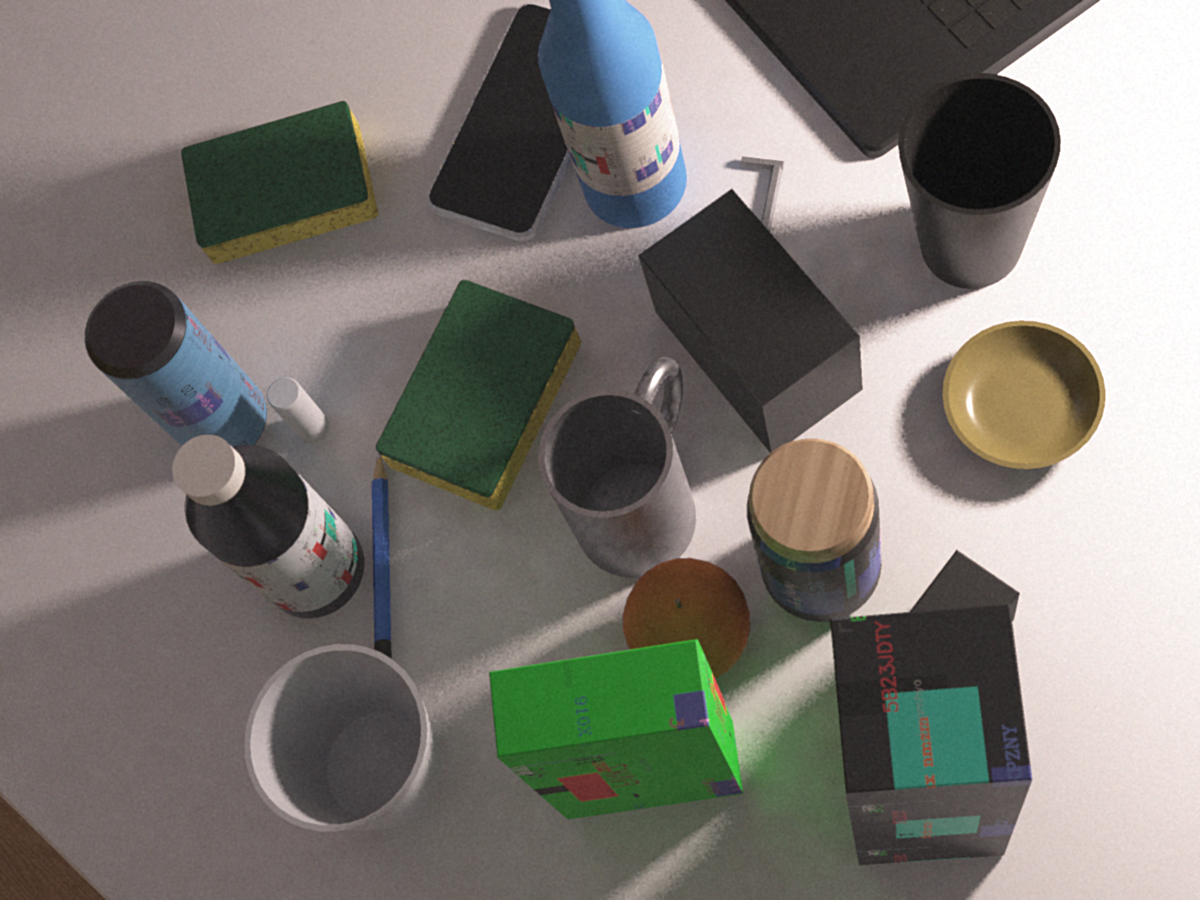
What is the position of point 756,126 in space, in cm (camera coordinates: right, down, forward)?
(8.9, -18.4, 105.4)

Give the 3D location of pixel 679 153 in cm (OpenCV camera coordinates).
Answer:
(4.4, -16.3, 101.6)

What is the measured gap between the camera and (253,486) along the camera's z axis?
86.7cm

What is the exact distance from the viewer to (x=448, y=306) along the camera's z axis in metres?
1.01

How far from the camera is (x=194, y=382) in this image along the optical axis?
3.094 feet

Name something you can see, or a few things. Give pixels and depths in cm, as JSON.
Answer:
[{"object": "bottle", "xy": [268, 526], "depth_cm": 87.9}, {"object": "box", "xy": [753, 321], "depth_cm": 93.2}]

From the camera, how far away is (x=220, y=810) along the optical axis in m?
0.97

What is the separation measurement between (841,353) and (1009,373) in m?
0.11

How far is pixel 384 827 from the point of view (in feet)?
3.06

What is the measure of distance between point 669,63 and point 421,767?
0.44 m

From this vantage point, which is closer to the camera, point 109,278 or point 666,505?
point 666,505

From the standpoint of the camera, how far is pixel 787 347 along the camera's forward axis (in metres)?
0.92

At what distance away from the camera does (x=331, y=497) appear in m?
1.02

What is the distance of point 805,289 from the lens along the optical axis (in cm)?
93.4

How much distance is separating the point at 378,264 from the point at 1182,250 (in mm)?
444

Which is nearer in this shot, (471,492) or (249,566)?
(249,566)

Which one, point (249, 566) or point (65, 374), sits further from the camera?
point (65, 374)

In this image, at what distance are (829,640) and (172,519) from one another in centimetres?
36.8
